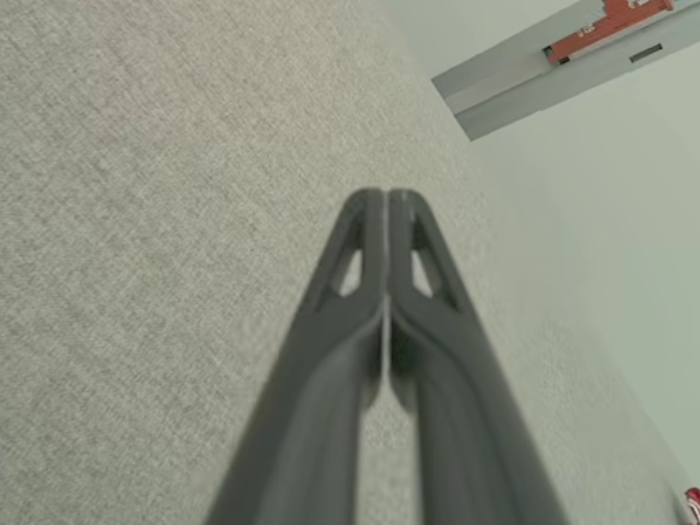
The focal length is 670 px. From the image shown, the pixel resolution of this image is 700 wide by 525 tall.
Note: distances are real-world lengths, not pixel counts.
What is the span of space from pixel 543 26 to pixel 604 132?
5.90 inches

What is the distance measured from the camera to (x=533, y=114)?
766 mm

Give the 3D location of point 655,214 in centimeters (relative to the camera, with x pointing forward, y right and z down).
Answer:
(81.8, 38.1, -6.0)

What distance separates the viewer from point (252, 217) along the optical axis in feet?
0.803

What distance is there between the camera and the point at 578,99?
740 mm

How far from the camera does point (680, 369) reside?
984 millimetres

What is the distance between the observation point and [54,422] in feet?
0.566

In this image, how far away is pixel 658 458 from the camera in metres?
0.601

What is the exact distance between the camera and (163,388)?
198mm

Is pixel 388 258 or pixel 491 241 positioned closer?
pixel 388 258

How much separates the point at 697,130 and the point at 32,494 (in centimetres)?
76.4

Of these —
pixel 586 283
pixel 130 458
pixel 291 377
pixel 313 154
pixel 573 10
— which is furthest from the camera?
pixel 586 283

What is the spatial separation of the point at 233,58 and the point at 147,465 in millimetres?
155

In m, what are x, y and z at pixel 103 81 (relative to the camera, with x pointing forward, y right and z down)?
(0.207, -0.078, -0.058)

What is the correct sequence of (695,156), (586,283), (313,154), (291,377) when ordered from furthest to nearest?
(586,283), (695,156), (313,154), (291,377)

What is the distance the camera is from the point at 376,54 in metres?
0.375

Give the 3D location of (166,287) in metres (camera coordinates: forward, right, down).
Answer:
(0.207, -0.056, 0.007)

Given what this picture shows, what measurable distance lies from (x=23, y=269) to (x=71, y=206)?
0.92 inches

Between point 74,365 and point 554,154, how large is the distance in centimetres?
71.2

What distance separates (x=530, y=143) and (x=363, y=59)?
0.483 metres

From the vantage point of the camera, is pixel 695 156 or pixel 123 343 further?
pixel 695 156

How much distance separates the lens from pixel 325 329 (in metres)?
0.075

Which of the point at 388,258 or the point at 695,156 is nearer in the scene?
the point at 388,258
